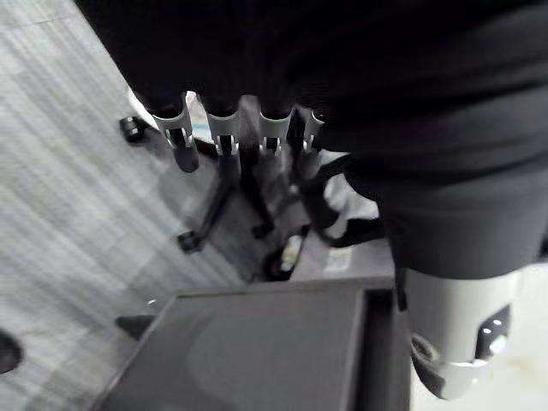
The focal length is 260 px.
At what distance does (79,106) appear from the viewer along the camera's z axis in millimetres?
572

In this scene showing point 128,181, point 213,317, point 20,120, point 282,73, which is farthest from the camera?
point 128,181

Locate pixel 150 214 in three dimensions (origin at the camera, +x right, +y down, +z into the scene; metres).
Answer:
(-0.335, 0.002, 0.662)

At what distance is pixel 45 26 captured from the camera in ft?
1.779

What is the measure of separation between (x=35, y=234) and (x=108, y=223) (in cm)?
12.4

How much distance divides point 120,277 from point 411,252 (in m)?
0.682

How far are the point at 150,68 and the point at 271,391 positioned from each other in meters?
0.250

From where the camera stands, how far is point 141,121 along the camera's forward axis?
656mm

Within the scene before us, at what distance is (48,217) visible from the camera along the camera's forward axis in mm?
519

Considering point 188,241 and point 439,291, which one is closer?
point 439,291

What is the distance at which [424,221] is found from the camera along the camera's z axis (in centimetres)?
5.8

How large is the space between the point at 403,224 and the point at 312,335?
0.212 m

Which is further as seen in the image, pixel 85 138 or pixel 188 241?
pixel 188 241

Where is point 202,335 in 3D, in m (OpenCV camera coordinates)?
(-0.102, 0.158, 0.337)

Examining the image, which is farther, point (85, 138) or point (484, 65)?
point (85, 138)

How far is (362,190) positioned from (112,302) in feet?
2.240

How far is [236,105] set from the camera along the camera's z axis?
12.2 centimetres

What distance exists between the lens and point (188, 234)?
2.377 feet

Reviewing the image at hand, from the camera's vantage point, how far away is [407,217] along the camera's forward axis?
60 mm

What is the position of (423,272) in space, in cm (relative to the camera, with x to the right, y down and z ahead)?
(3.6, 1.5, 6.6)

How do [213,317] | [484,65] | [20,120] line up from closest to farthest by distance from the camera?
1. [484,65]
2. [213,317]
3. [20,120]

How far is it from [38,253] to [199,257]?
13.65 inches

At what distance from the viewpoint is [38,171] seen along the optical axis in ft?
1.684
